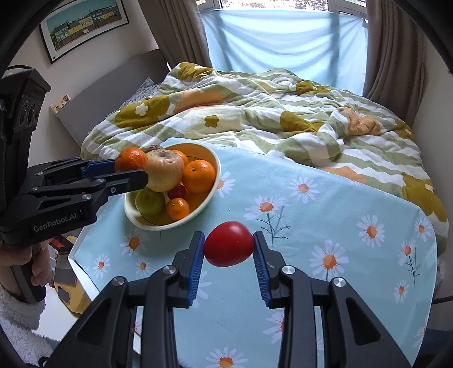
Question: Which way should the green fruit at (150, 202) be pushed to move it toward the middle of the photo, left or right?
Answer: Right.

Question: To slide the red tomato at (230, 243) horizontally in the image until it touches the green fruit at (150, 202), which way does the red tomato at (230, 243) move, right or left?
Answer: Left.

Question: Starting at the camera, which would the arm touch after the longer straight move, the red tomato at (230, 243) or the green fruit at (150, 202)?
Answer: The green fruit.

